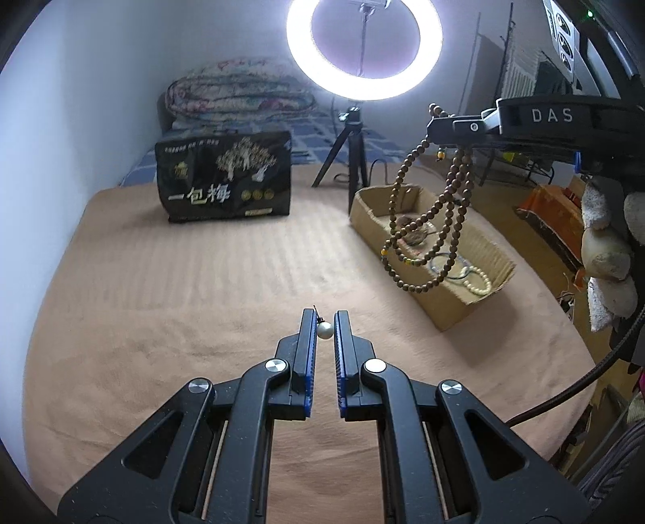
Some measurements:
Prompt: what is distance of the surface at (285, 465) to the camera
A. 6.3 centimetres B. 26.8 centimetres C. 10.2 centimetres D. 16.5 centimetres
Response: D. 16.5 centimetres

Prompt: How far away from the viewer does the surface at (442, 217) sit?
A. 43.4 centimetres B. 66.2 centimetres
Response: A. 43.4 centimetres

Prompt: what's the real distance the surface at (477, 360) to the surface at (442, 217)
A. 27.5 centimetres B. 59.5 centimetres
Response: A. 27.5 centimetres

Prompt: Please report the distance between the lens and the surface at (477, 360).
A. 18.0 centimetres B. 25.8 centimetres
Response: B. 25.8 centimetres

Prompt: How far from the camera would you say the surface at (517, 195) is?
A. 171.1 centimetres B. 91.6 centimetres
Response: A. 171.1 centimetres

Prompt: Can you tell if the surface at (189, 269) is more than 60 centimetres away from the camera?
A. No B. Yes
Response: A. No

